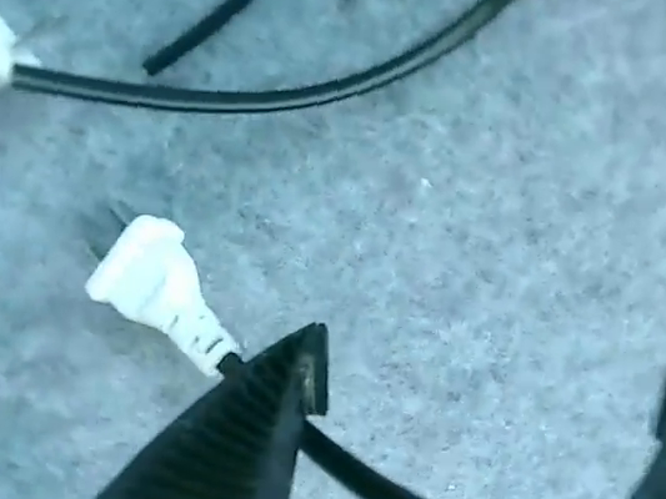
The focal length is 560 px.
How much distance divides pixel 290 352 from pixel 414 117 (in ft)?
0.213

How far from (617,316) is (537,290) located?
2.6cm

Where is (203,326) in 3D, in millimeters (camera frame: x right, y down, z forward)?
(-33, 19, 146)

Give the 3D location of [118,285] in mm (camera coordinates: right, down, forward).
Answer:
(-51, 8, 139)

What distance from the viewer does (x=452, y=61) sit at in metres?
0.133

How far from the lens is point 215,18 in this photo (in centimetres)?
12.5

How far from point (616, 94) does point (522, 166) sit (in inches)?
1.14

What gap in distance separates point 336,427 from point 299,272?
5.1 cm

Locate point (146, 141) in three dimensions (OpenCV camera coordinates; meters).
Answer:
(-0.044, -0.026, 0.138)

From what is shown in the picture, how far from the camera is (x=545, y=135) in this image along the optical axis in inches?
5.50

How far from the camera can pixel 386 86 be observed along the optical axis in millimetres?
134

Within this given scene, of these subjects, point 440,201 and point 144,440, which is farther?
point 144,440

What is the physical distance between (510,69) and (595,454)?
124mm

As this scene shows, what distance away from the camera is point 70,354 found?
0.156 metres

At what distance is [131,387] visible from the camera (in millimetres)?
160

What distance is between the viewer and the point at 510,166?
0.467ft

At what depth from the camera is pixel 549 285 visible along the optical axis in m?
0.155

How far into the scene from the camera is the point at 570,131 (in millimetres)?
140

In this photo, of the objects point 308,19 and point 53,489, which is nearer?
point 308,19

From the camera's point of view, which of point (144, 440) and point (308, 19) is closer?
point (308, 19)

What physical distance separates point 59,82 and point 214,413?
0.063m
